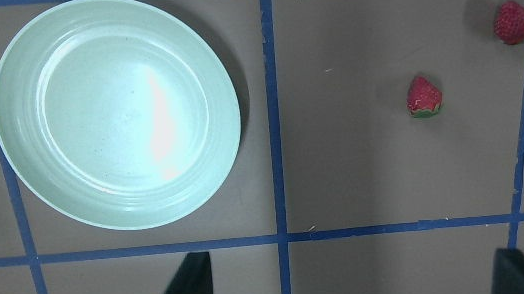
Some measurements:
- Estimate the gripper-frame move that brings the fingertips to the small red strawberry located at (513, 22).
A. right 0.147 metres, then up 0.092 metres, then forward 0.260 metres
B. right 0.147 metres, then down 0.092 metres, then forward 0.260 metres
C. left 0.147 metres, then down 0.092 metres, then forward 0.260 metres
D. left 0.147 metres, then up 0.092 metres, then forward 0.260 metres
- A.
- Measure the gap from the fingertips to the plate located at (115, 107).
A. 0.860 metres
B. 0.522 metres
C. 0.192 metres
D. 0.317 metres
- D.
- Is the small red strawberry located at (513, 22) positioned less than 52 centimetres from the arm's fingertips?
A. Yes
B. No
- A.
